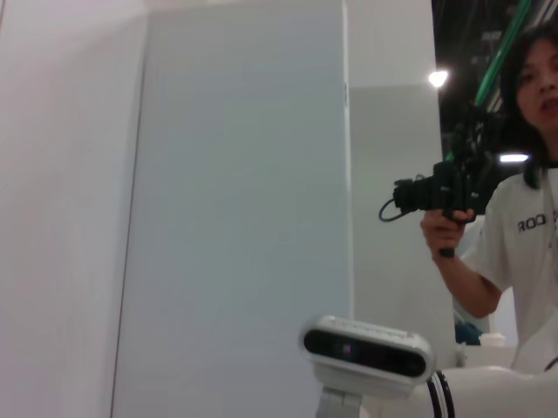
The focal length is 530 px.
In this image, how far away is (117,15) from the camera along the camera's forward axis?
890mm

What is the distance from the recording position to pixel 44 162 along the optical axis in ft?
2.193

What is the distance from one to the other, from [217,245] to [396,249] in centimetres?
106.0

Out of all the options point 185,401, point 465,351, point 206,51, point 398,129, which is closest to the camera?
point 185,401

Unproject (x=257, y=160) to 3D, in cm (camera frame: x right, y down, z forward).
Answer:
(-2.6, -8.6, 89.8)

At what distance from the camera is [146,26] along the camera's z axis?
1003mm

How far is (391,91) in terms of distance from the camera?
194.5 centimetres

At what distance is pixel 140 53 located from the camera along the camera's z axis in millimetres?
975

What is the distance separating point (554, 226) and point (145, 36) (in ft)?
2.791

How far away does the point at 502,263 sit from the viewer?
1.106 m

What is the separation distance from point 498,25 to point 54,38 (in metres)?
4.331

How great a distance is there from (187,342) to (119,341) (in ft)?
0.364

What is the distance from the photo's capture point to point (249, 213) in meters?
0.875

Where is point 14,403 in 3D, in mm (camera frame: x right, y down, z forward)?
(-291, 217, 603)

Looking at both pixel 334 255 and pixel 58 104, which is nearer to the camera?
pixel 58 104

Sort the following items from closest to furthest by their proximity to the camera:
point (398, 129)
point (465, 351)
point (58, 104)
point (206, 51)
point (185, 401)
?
point (58, 104) < point (185, 401) < point (206, 51) < point (465, 351) < point (398, 129)

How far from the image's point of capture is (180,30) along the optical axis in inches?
39.18

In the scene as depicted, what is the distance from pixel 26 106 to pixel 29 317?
250 mm

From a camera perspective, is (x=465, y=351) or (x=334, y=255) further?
(x=465, y=351)

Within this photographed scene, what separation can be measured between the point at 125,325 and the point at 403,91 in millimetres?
1437

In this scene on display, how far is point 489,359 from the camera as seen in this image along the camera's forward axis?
161.3 centimetres

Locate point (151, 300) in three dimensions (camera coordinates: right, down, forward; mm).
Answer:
(-196, 145, 859)
